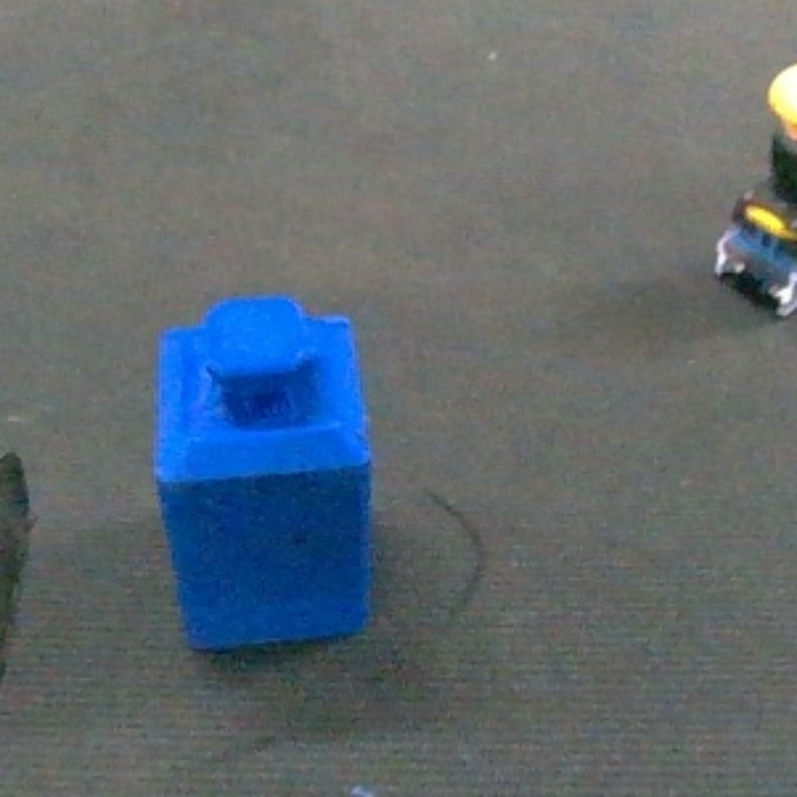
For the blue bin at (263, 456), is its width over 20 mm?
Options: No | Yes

Yes

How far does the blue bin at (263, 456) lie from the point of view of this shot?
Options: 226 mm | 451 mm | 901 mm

226 mm

